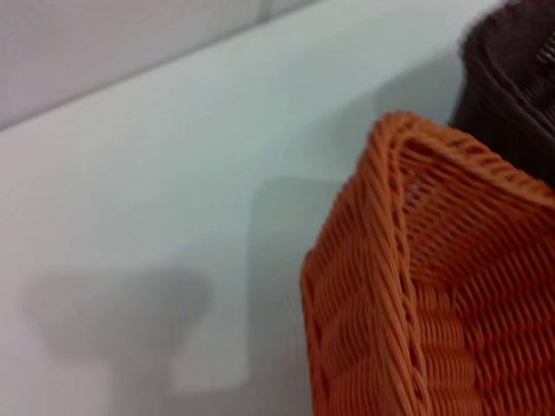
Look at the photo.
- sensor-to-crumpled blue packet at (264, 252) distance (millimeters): not found
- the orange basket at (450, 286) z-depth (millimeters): 403
